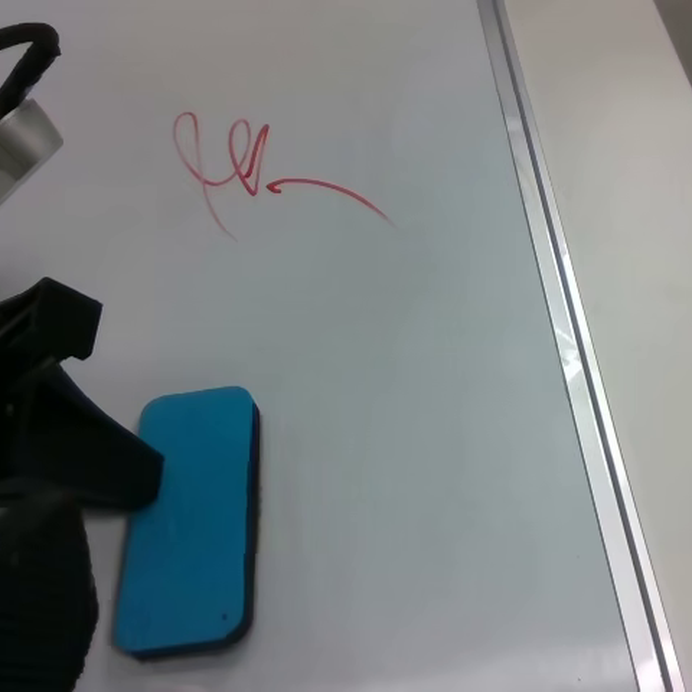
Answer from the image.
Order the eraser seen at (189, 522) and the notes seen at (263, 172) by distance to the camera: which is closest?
The eraser.
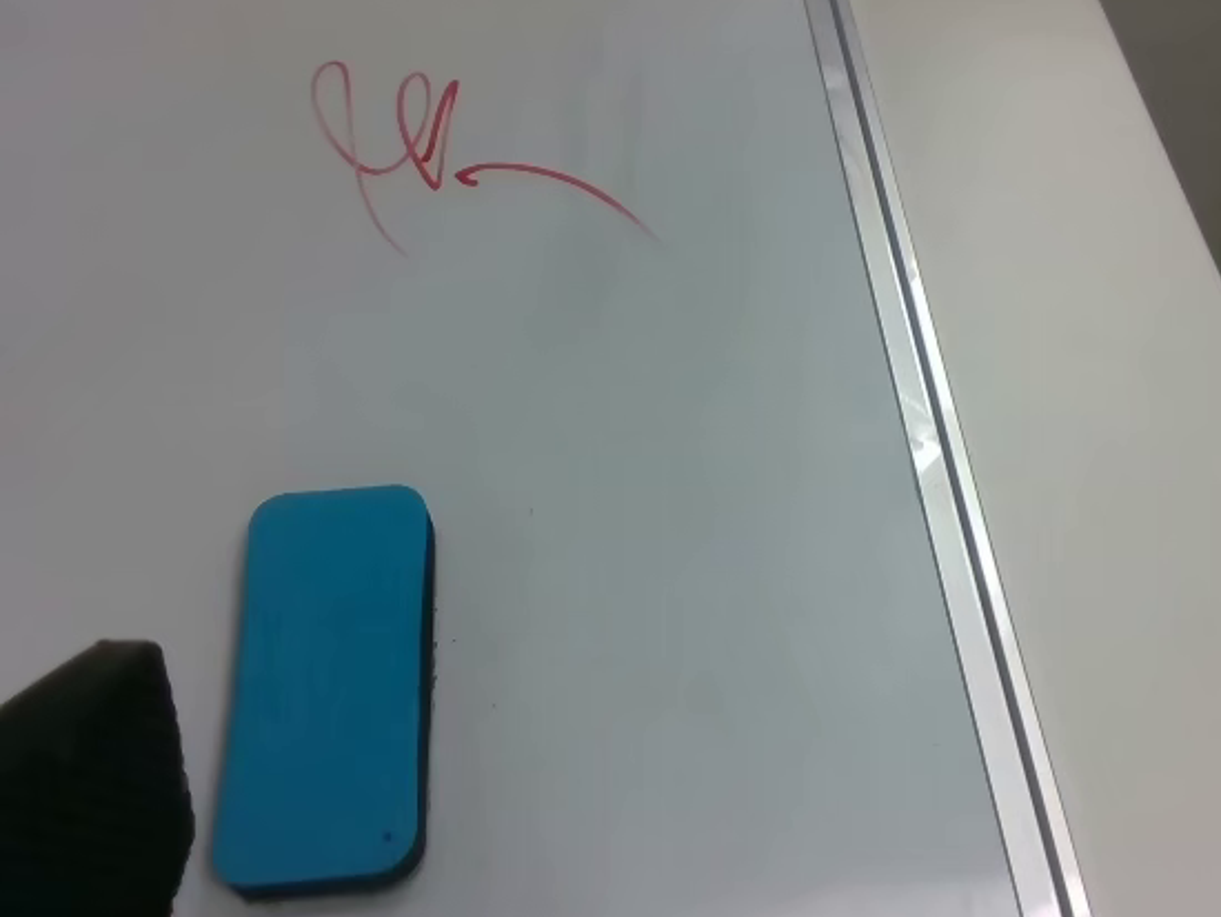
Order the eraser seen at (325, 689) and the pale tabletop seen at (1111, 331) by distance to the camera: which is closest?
The eraser.
